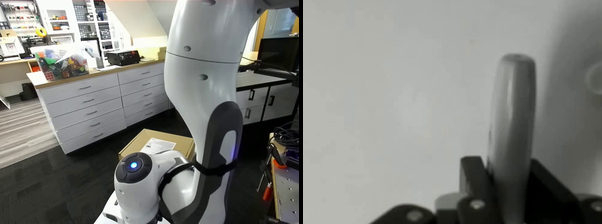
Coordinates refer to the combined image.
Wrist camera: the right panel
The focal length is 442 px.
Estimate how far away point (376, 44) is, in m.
0.171
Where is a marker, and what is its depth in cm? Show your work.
Position in the image: (513, 110)
Edge pixels: (488, 141), (531, 146)
Span in the image = sqrt((531 - 488)^2 + (146 - 141)^2) = 43 px
Real span: about 1.4 cm
Depth = focal length * real span / span in the image = 442 * 1.4 / 43 = 14.4 cm
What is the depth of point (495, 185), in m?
0.149
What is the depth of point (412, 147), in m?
0.183
